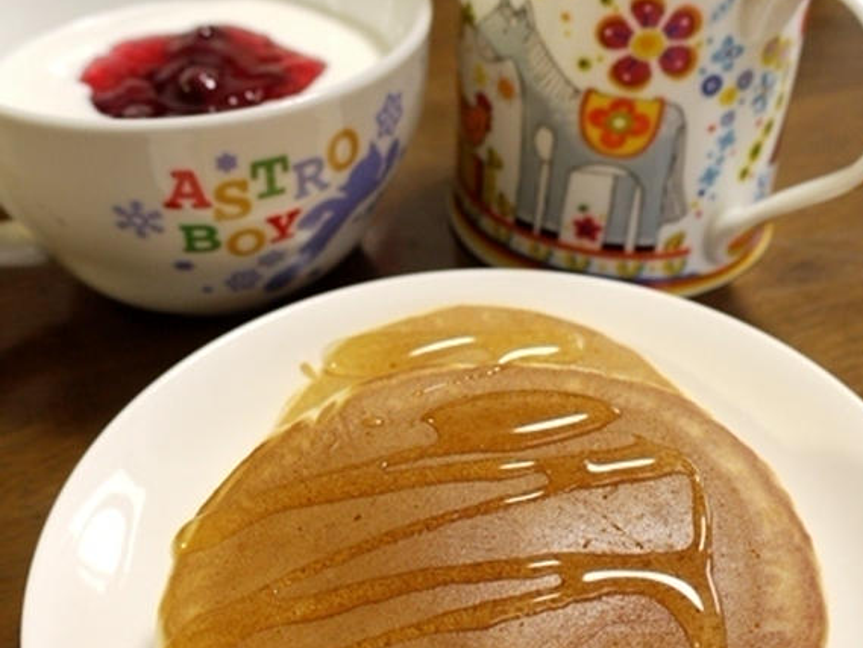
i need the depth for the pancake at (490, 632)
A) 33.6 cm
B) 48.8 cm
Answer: A)
